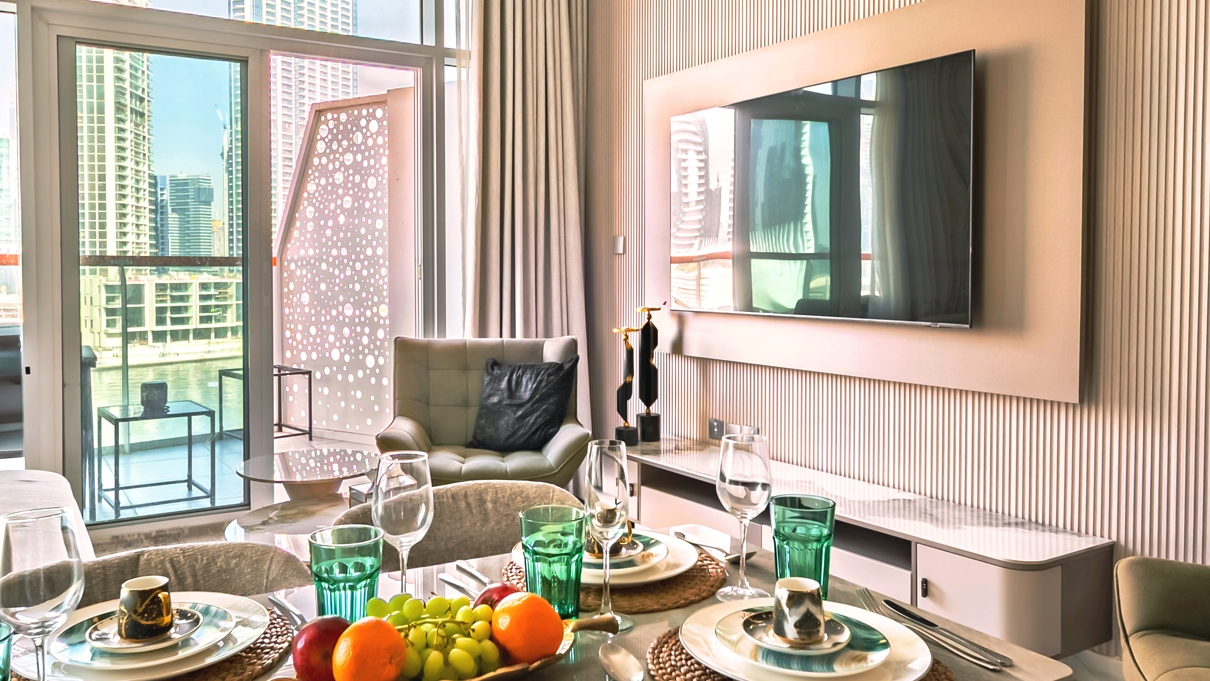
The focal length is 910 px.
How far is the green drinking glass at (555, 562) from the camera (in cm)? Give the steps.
Opposite edges: (574, 505), (560, 617)
True span ≈ 14.7 cm
Span in pixels = √((574 − 560)² + (617 − 505)²) = 113 px
Depth = focal length × true span ÷ span in pixels = 910 × 14.7 ÷ 113 = 118.4 cm
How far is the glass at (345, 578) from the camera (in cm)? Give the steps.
Opposite edges: (345, 525), (345, 619)
True span ≈ 11.1 cm
Span in pixels = 619 − 525 = 94 px
Depth = focal length × true span ÷ span in pixels = 910 × 11.1 ÷ 94 = 107.5 cm
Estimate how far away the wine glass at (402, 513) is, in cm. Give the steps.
Opposite edges: (406, 450), (406, 591)
True span ≈ 17.5 cm
Span in pixels = 591 − 450 = 141 px
Depth = focal length × true span ÷ span in pixels = 910 × 17.5 ÷ 141 = 112.9 cm
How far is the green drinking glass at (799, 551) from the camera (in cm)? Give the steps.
Opposite edges: (826, 497), (826, 595)
True span ≈ 13.6 cm
Span in pixels = 595 − 497 = 98 px
Depth = focal length × true span ÷ span in pixels = 910 × 13.6 ÷ 98 = 126.3 cm
